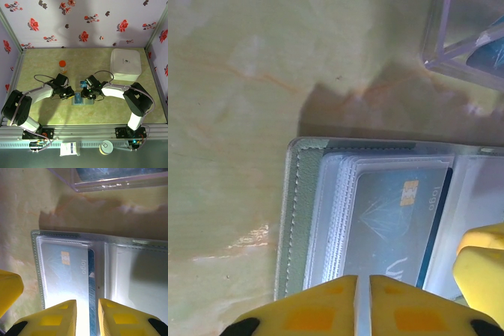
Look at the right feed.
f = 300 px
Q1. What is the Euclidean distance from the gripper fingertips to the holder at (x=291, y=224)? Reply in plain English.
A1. The Euclidean distance from the gripper fingertips to the holder at (x=291, y=224) is 3.3 centimeters.

